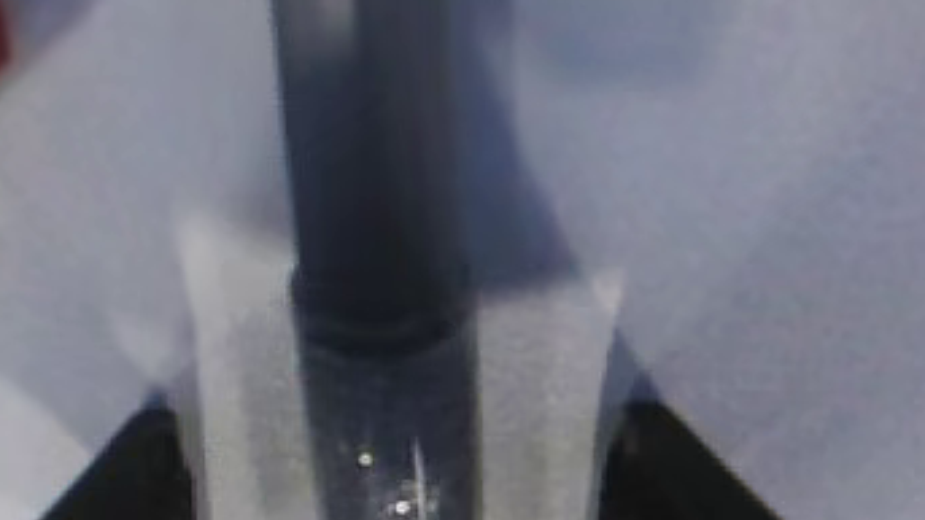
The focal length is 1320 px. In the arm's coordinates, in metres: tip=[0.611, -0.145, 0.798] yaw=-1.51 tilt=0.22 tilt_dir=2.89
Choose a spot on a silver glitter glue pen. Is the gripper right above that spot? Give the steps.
Silver glitter glue pen: at (384, 386)
Where the gripper would land: (389, 447)
Gap right in the picture ≈ 0.000 m
Gap up in the picture ≈ 0.020 m
Picture right, in the arm's axes = (cos(yaw), sin(yaw)) = (cos(-1.51), sin(-1.51)) = (0.061, -0.998)
Picture up, in the arm's axes = (-sin(yaw), cos(yaw)) = (0.998, 0.061)
Move = gap right * picture right + gap up * picture up = 0.000 * (0.061, -0.998) + 0.020 * (0.998, 0.061) = (0.020, 0.001) m
New position = tip + move = (0.611, -0.145) + (0.020, 0.001) = (0.631, -0.144) m
Distance to move = sqrt(0.020^2 + 0.001^2) = 0.02002 m
Lined up (within 0.02 m)? 0.02002 >= 0.02, so no
